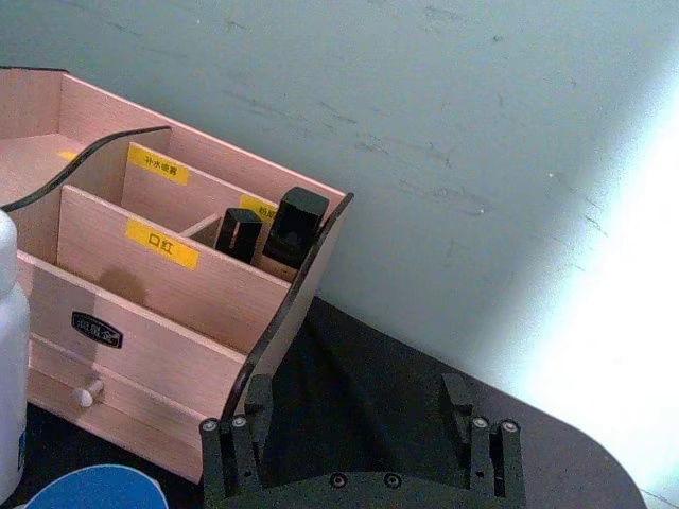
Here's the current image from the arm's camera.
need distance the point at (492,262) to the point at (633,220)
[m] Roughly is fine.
0.12
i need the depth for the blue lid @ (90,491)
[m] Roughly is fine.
0.16
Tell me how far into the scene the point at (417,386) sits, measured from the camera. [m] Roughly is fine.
0.37
